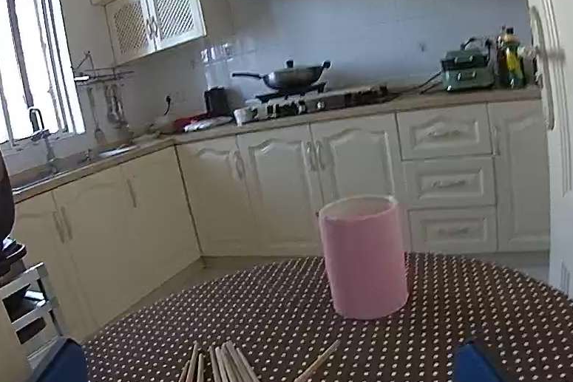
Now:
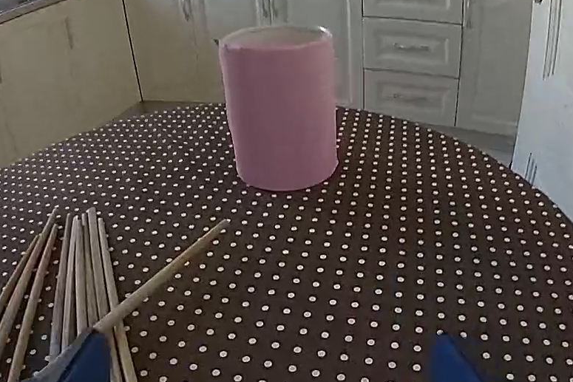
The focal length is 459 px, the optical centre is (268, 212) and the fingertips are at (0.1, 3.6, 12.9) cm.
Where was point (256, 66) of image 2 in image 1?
[349, 232]
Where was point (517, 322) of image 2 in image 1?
out of view
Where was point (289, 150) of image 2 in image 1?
[374, 289]
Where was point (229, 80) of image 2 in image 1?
[329, 244]
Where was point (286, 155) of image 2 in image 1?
[372, 293]
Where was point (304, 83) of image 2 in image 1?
[383, 240]
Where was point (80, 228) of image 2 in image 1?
[224, 355]
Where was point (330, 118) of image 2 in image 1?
[401, 262]
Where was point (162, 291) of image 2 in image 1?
out of view
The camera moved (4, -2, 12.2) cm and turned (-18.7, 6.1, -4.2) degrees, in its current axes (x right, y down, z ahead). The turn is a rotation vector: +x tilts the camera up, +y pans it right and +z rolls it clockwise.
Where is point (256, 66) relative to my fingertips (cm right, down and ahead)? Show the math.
Match in image 1: (349, 232)
Lens distortion: small
Without the rotation = (349, 232) rotated by (18.7, -6.1, 4.2) degrees = (305, 84)
Parallax in x = 305 - 256 = 49 px
Pixels from centre = 305 - 268 = 37 px
Depth = (focal length * move right - pixels from centre * move ahead) / parallax = (459 * 4 - 37 * 12.2) / 49 = (1836 - 451.4) / 49 = 1384.6 / 49 = 28.3 cm
Right of the camera ~ -0.8 cm
Down from the camera ~ -9.4 cm
From the fingertips = (right, down, depth) - fingertips = (-0.8, -9.4, 28.3) - (0.1, 3.6, 12.9) = (-0.9, -13.0, 15.4) cm
Is that point where the fingertips would close? no
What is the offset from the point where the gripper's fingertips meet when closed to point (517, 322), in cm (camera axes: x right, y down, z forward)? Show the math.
Match in image 1: out of view, so can't triangulate
Depth by eye ~ 20.7 cm
Right of the camera ~ 12.8 cm
Down from the camera ~ 5.7 cm
From the fingertips = (right, down, depth) - fingertips = (12.8, 5.7, 20.7) - (0.1, 3.6, 12.9) = (12.7, 2.1, 7.8) cm
Is that point where the fingertips would close? no
